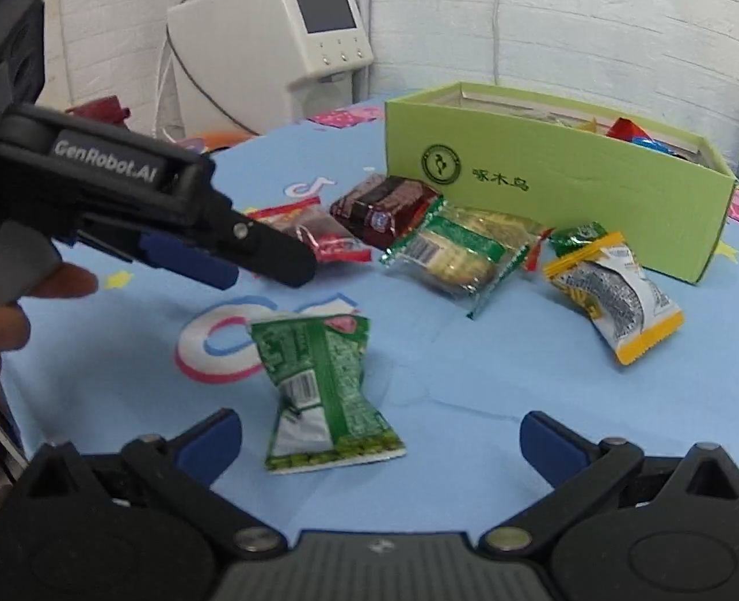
- Which of these two is further from the camera: the blue cloth at (486, 387), the spot at (247, 308)?
- the spot at (247, 308)
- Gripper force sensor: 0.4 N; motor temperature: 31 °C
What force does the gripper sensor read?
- 0.4 N
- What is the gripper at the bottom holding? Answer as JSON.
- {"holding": null}
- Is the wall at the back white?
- Yes, the wall at the back is white.
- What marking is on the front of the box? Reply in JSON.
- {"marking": "round dark logo with Chinese characters beside it"}
